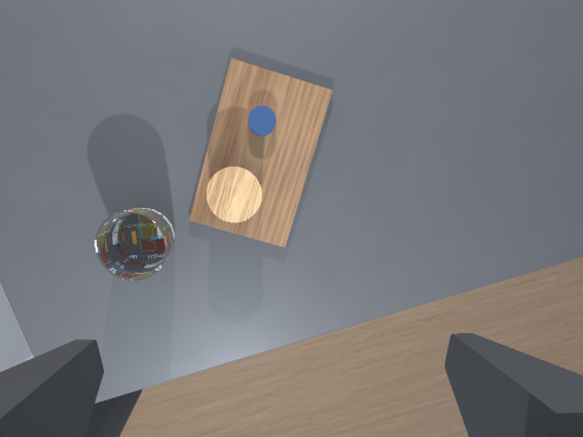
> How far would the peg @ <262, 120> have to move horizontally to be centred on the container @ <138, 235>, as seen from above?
17.3 centimetres
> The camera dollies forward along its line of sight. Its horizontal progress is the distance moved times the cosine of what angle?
82°
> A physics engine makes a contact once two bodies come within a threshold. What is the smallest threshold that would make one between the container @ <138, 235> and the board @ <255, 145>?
1.9 centimetres
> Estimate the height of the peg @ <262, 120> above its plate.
1.2 centimetres
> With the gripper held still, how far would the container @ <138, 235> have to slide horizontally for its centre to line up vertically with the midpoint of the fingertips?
12.1 centimetres
